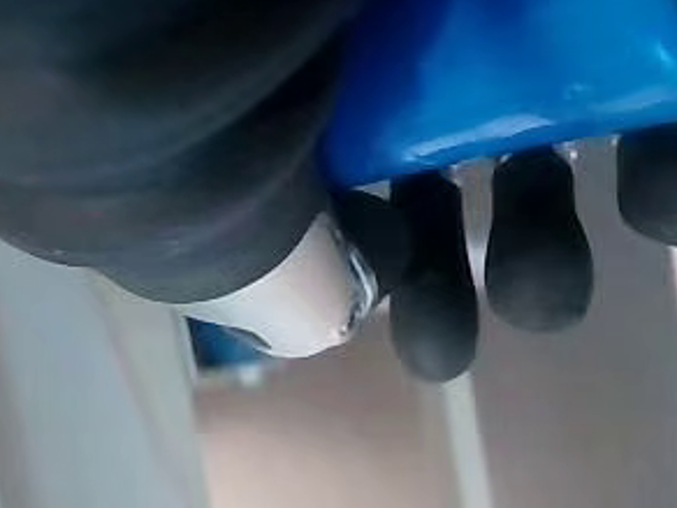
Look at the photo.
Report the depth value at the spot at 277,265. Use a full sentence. The distance between the lens and the spot at 277,265 is 97 mm.
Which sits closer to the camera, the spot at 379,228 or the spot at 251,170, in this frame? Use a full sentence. Depth-wise, of the spot at 379,228 and the spot at 251,170, the nearer is the spot at 251,170.
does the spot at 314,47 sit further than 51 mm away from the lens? Yes.
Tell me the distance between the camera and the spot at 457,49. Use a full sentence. The spot at 457,49 appears at a camera distance of 86 mm.
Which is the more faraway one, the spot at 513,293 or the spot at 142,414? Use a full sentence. As for the spot at 513,293 and the spot at 142,414, the farther away is the spot at 142,414.
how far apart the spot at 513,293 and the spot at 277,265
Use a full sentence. The spot at 277,265 lies at a distance from the spot at 513,293 of about 36 mm.
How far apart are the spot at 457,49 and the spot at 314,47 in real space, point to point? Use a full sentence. A straight line from the spot at 457,49 to the spot at 314,47 would be 26 mm long.
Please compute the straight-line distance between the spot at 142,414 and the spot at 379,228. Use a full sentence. In the real scene, the spot at 142,414 and the spot at 379,228 are separated by 126 mm, point to point.
